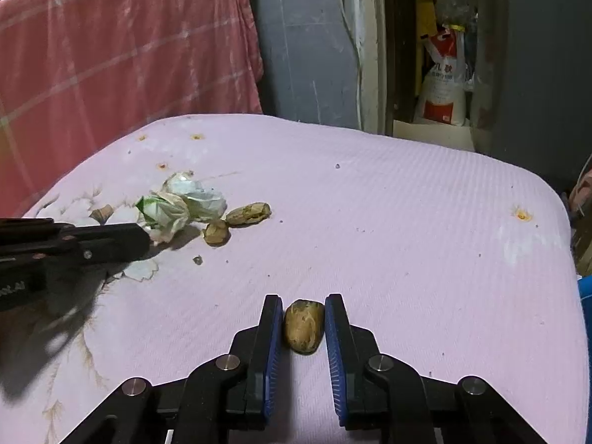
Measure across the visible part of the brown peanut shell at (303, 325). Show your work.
Physical size ≈ 2.2 cm
Edges: (301, 355), (306, 299)
Size in pixels = √((306 - 301)² + (355 - 299)²) = 56 px
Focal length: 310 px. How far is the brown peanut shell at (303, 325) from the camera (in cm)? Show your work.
Distance from the camera = focal length × physical size / size in pixels = 310 × 2.2 / 56 = 12.2 cm
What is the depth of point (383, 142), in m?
0.242
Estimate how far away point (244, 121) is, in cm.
29.5
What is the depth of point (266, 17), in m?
0.567
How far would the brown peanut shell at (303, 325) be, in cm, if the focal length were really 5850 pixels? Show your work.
Distance from the camera = focal length × physical size / size in pixels = 5850 × 2.2 / 56 = 229.8 cm
